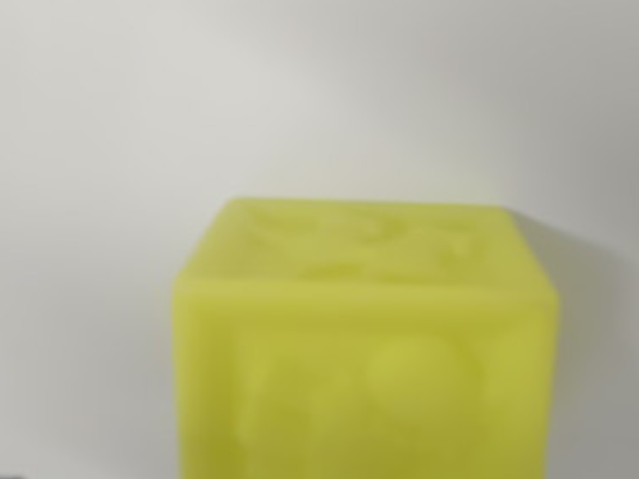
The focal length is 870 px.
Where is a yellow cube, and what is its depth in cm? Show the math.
Position in the image: (364, 344)
Edge pixels: (180, 407), (547, 413)
Apparent size = √((547 - 180)² + (413 - 407)²) = 367 px
Physical size ≈ 5.2 cm
Depth = focal length · physical size / apparent size = 870 · 5.2 / 367 = 12.3 cm
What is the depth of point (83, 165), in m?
0.163
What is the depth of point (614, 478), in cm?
18.2
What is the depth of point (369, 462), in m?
0.126
